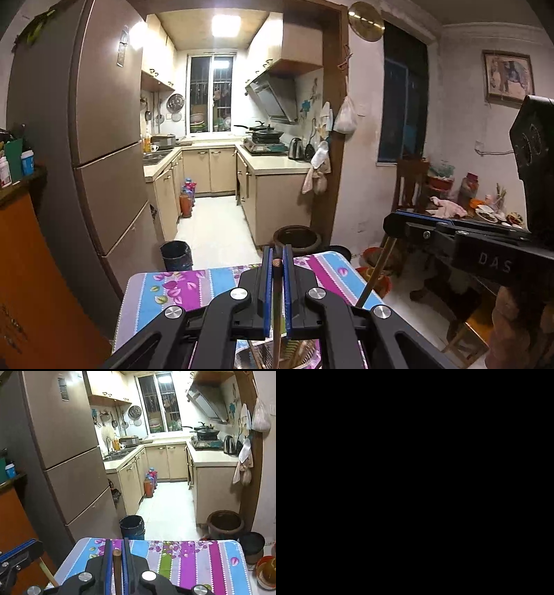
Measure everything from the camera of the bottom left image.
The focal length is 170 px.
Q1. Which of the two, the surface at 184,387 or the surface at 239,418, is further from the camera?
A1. The farther one is the surface at 184,387.

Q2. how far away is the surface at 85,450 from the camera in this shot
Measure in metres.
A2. Depth: 1.10 metres.

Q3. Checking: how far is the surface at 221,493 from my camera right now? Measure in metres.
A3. 1.57 metres or so.

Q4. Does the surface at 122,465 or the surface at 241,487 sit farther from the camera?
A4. The surface at 122,465 is further.

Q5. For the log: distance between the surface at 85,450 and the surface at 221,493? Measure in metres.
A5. 1.37 metres or so.

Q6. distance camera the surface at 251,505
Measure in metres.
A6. It's about 1.30 metres away.

